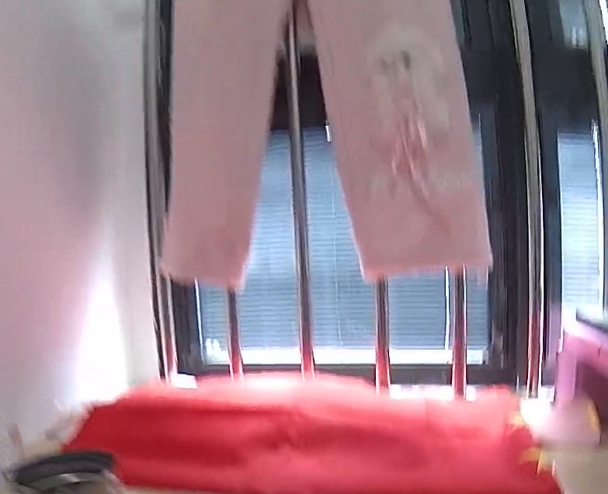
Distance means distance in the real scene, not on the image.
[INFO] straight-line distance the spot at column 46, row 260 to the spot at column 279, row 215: 0.403 metres.
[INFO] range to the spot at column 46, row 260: 0.898 metres.
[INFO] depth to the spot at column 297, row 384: 0.880 metres.
